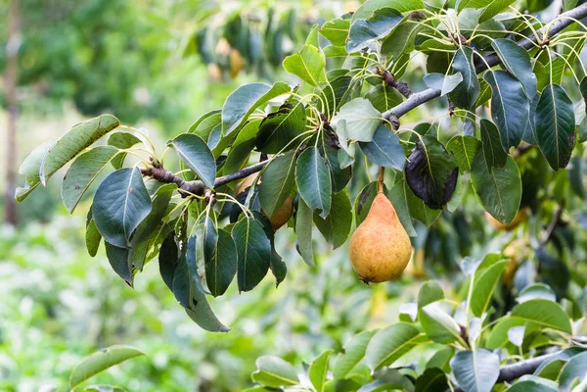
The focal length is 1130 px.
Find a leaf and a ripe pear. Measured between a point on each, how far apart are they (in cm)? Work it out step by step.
Leaf: pixel (555, 125), depth ≈ 107.8 cm
Ripe pear: pixel (380, 244), depth ≈ 108.0 cm
Gap in the image plane ≈ 20.1 cm
Depth gap = 108.0 − 107.8 = 0.2 cm
Total distance = √(gap in the image plane² + depth gap²) = √(20.1² + 0.2²) = 20.1 cm
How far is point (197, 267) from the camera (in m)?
1.033
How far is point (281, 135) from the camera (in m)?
1.093
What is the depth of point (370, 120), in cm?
105.5
